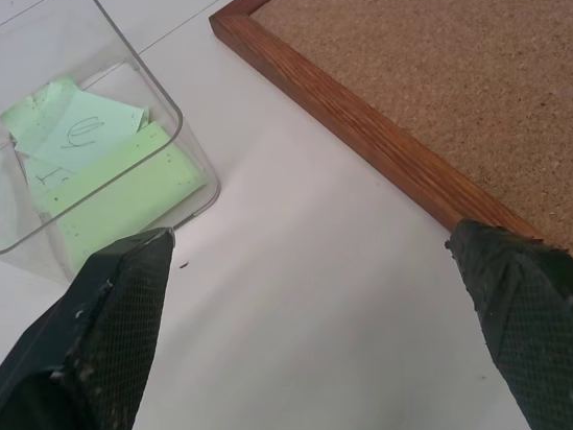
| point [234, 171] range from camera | 219 millimeters |
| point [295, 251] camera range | 193 millimeters |
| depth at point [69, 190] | 226 millimeters |
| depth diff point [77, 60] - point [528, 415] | 198 millimeters |
